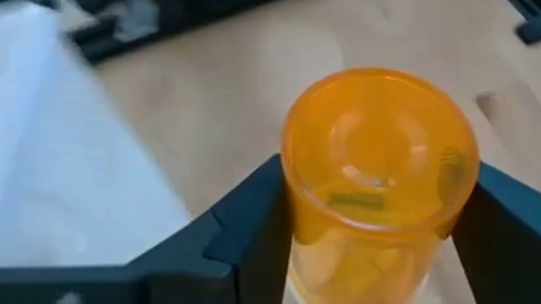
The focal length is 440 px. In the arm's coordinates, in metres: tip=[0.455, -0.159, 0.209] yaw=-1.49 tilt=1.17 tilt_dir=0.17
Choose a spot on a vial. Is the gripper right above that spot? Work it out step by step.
Vial: at (382, 179)
Spot straight below the gripper: (364, 165)
Error right in the image: about 0.005 m
Error up in the image: about -0.013 m
Image right, in the arm's axes = (cos(yaw), sin(yaw)) = (cos(-1.49), sin(-1.49)) = (0.081, -0.997)
Image up, in the arm's axes = (-sin(yaw), cos(yaw)) = (0.997, 0.081)
Move = error right * image right + error up * image up = 0.005 * (0.081, -0.997) + (-0.013) * (0.997, 0.081) = (-0.013, -0.006) m
Target = tip + move = (0.455, -0.159) + (-0.013, -0.006) = (0.442, -0.165) m
Length of the move = sqrt((-0.013)^2 + (-0.006)^2) = 0.014 m
Lined up (within 0.02 m)? 0.014 < 0.02, so yes
